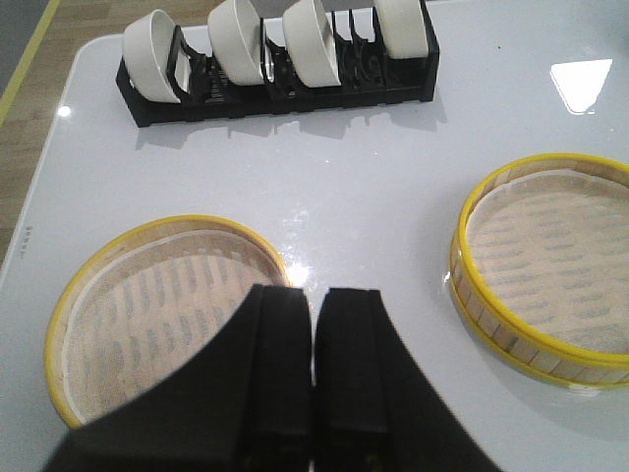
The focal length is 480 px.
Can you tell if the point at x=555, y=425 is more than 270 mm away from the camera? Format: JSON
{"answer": true}
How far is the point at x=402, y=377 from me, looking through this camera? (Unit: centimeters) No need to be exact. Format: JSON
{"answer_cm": 8}
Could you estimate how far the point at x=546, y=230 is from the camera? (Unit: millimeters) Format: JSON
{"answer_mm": 483}
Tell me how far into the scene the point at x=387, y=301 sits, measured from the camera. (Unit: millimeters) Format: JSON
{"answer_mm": 487}
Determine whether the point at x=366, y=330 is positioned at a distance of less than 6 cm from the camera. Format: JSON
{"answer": false}
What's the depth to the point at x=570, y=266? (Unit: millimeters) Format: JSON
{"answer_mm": 456}
